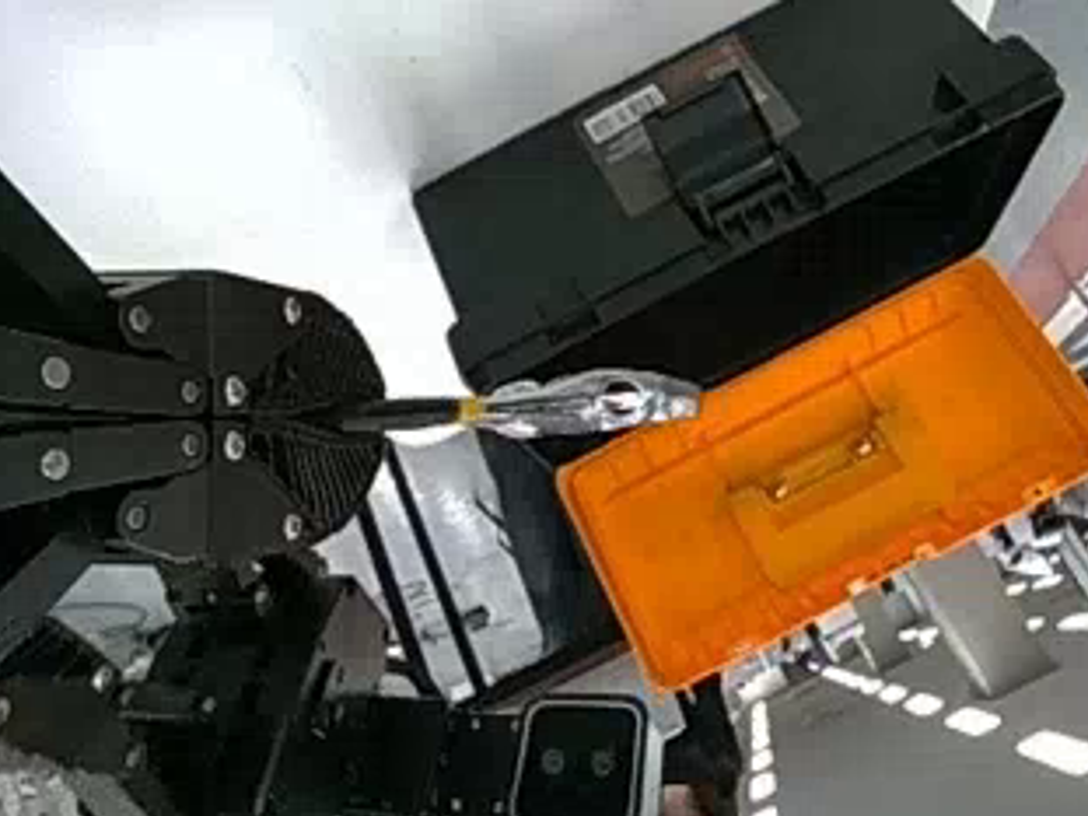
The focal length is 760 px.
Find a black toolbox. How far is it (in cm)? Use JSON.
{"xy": [788, 169], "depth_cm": 39.9}
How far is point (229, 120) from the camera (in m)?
0.361
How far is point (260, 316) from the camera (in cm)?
14.6
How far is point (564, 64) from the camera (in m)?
0.423
